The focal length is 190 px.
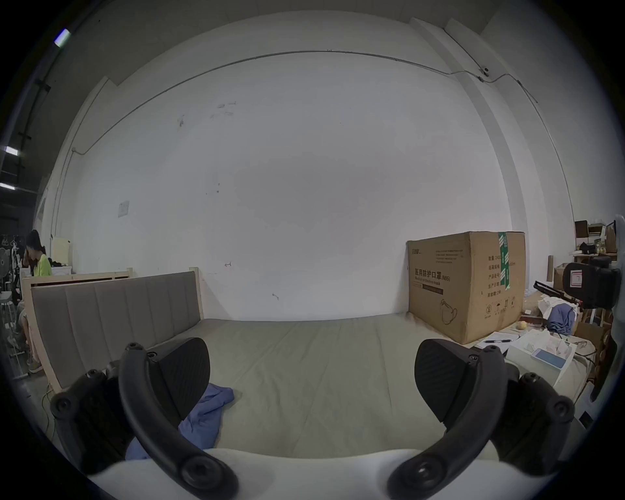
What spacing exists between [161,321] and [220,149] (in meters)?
1.315

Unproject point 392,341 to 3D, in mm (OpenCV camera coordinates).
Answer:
(369, 424, 743)

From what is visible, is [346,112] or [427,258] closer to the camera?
[427,258]

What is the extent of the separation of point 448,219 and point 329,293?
1.097 m

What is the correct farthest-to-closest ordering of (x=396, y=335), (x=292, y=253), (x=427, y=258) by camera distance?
(x=292, y=253), (x=427, y=258), (x=396, y=335)

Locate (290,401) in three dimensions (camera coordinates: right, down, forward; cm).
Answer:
(-6.6, 43.6, 41.8)

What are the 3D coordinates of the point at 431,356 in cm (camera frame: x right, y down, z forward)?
(5.8, 5.2, 6.9)

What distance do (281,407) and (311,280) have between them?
854 millimetres

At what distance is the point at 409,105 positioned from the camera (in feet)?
4.050

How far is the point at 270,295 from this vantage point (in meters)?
1.204

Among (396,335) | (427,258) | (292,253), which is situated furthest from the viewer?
(292,253)

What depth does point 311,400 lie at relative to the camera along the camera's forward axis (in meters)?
0.420

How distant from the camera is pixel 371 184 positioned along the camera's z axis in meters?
1.216

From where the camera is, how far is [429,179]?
3.970 ft

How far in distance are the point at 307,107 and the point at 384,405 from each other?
6.100 feet

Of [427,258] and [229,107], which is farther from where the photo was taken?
[229,107]

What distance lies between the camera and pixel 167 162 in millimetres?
1253

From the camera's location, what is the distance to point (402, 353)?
0.629 meters

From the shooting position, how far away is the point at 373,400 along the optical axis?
392 millimetres

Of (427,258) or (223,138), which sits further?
(223,138)

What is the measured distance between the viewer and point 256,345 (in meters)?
0.799

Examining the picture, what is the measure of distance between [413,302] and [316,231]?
0.820m

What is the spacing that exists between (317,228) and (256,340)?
777 mm
